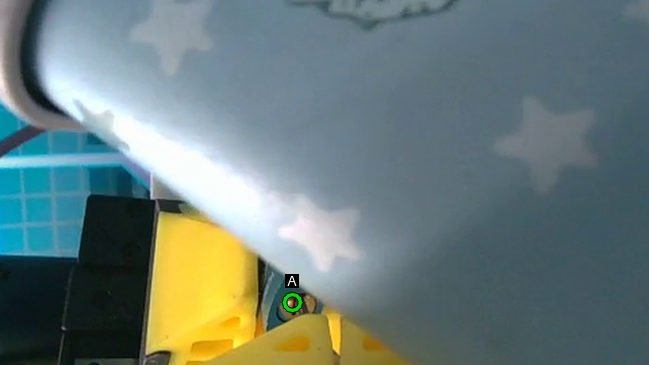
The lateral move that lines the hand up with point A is 1.0 cm left.
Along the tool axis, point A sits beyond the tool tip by 1.9 cm.
